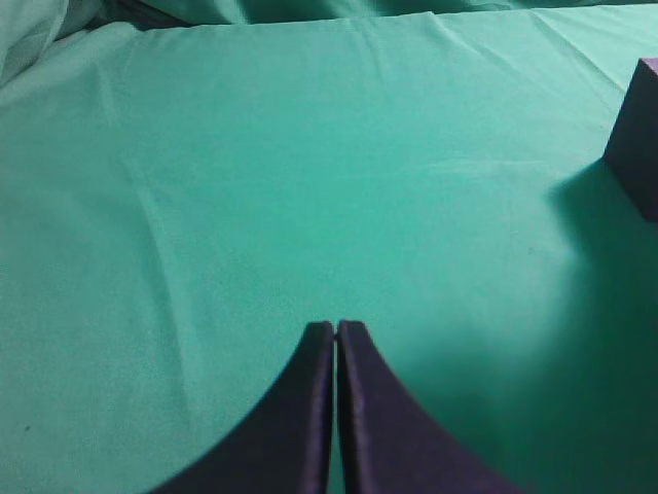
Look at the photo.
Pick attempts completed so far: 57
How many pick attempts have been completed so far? So far, 57 pick attempts have been completed.
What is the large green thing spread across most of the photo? A green cloth
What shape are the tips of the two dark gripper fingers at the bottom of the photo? They are narrow and taper toward the top.
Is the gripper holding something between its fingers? No, the gripper isn't holding anything.
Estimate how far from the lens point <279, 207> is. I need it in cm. 36.0 cm
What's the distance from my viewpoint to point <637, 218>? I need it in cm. 32.9 cm
